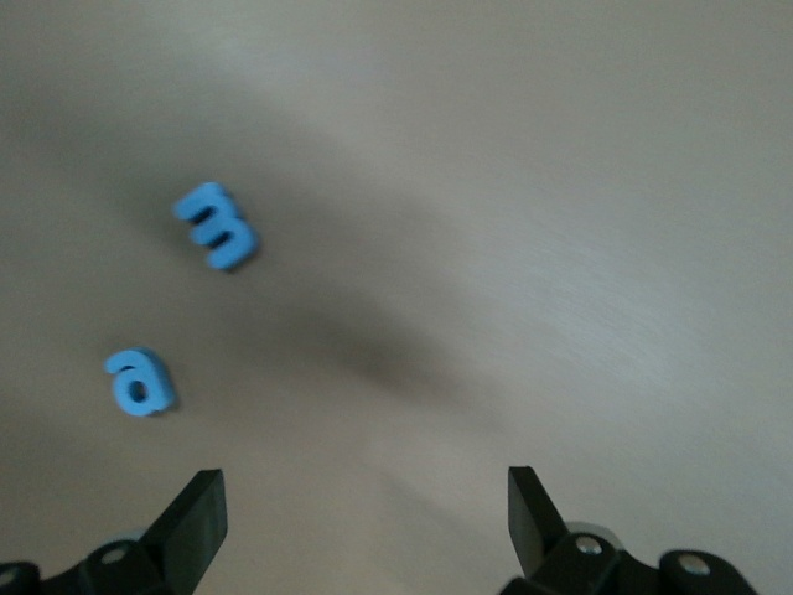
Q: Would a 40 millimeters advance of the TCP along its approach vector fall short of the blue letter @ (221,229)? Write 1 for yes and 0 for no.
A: 1
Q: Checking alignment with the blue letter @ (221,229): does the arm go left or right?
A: Left, no doubt.
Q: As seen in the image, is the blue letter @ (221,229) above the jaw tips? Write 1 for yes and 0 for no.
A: 1.
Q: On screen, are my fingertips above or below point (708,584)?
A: In the image, the fingertips are above point (708,584).
